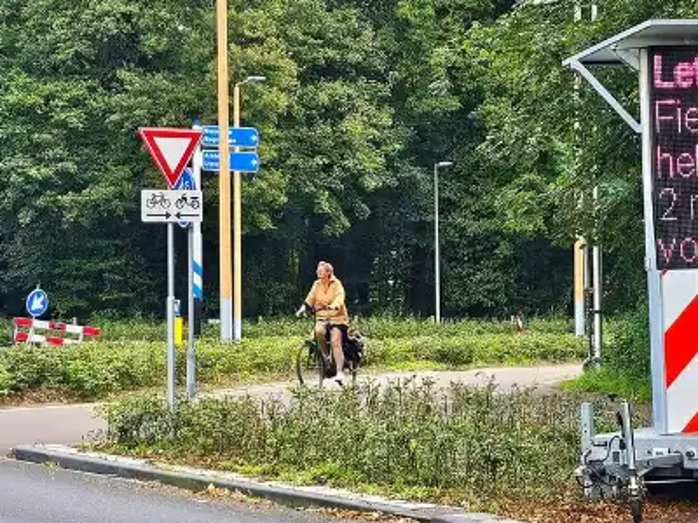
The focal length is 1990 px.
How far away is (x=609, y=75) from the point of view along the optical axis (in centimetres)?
2274

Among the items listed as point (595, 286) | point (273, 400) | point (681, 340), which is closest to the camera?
point (681, 340)

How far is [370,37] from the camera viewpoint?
2102 inches

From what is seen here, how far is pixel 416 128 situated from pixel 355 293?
20.4ft

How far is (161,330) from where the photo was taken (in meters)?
47.7

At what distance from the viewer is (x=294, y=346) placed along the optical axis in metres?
33.9

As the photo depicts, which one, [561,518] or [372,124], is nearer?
[561,518]

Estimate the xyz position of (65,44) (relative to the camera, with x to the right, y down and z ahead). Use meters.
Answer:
(-7.10, -5.45, 49.97)

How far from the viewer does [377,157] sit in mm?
51603

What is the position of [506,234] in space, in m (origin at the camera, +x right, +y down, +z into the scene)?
(4.64, -0.80, 58.35)

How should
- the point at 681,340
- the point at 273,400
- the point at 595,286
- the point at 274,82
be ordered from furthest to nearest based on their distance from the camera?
1. the point at 274,82
2. the point at 595,286
3. the point at 273,400
4. the point at 681,340

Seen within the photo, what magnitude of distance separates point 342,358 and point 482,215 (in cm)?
2865

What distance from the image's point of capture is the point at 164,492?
16.4 metres

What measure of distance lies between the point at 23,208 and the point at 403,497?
37761 mm

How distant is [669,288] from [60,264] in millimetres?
42093

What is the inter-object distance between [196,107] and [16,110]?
469 centimetres

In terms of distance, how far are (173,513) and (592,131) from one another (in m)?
9.80

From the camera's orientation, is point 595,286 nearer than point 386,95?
Yes

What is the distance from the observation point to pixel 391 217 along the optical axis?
59820 mm

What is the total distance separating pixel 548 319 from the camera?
55197mm

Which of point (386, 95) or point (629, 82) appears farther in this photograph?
point (386, 95)

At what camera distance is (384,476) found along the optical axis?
15946 mm

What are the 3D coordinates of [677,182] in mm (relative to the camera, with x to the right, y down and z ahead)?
(2279, -550, 13710)
